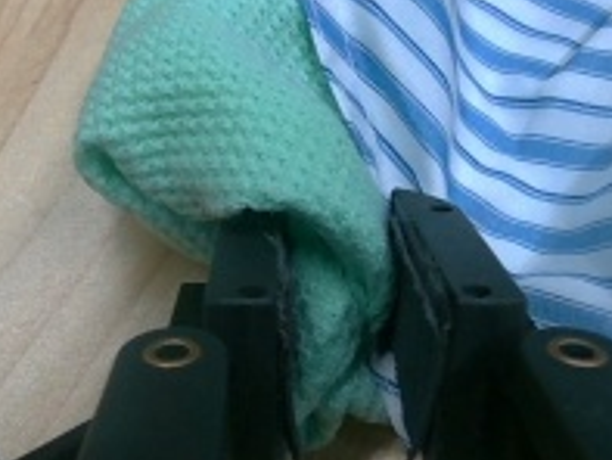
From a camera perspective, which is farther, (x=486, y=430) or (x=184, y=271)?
(x=184, y=271)

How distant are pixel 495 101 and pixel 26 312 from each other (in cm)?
8.9

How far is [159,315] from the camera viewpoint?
10.8cm

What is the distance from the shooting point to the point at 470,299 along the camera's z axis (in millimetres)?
70

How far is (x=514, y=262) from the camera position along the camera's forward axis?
4.32 inches

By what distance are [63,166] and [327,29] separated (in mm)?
52

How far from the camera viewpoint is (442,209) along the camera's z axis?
0.093 metres

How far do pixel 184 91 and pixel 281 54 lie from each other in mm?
20

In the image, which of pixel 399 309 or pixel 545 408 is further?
pixel 399 309

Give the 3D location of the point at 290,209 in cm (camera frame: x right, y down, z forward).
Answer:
(-0.2, -0.2, 8.6)

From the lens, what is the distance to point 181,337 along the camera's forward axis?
0.226 ft

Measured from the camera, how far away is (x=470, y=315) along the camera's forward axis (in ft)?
0.231

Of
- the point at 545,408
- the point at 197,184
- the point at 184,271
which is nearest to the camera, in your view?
the point at 545,408

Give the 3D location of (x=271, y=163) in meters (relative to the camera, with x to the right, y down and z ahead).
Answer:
(-0.004, -0.008, 0.085)

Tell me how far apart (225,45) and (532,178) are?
58 mm

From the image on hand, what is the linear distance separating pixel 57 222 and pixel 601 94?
9.9cm

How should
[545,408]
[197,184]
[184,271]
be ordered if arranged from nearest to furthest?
[545,408] < [197,184] < [184,271]

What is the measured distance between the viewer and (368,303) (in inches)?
3.55

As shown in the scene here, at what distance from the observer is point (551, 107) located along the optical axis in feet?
0.407

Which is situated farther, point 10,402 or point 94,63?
point 94,63

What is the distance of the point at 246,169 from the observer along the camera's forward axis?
85mm

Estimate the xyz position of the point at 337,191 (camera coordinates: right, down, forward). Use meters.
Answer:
(0.004, -0.005, 0.087)
